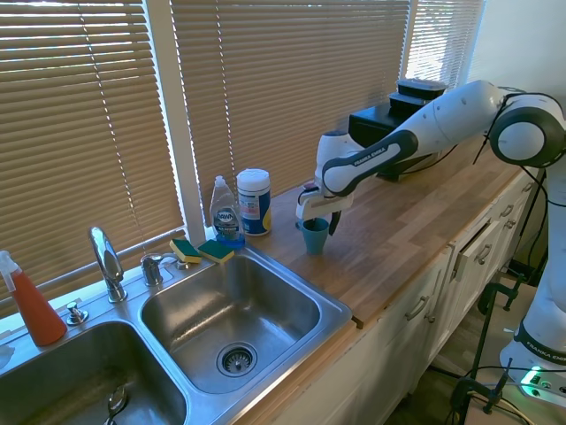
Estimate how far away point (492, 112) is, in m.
0.689
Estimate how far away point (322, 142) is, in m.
0.972
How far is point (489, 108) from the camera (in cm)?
68.5
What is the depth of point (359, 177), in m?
0.848
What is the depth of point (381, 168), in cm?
81.5
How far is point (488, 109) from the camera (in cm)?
68.5
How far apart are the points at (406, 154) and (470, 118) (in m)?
0.139
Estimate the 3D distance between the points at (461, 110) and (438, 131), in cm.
5.9
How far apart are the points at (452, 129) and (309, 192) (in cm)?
42.0
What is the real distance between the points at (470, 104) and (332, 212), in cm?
53.2
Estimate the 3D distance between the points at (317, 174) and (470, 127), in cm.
41.6
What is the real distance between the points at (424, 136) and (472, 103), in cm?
10.8
